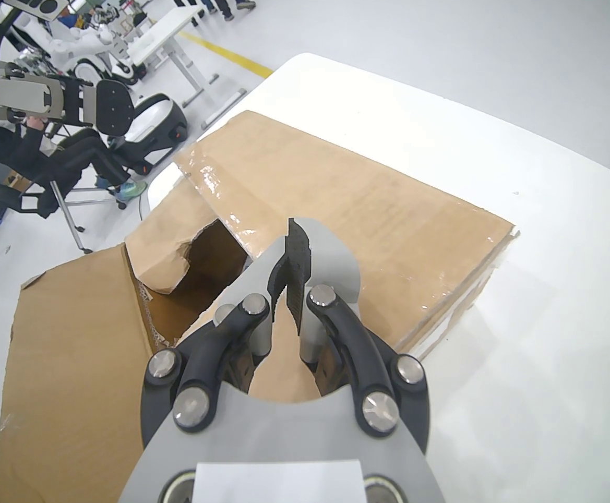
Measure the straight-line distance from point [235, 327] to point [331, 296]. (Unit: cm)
About 3.2 centimetres apart.

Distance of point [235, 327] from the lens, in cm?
It's 7.6 centimetres away.

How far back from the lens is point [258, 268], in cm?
Close to 10.5 centimetres.

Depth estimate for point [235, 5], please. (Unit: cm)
312.1 centimetres, roughly.

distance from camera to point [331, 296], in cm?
Estimated at 8.3 centimetres.

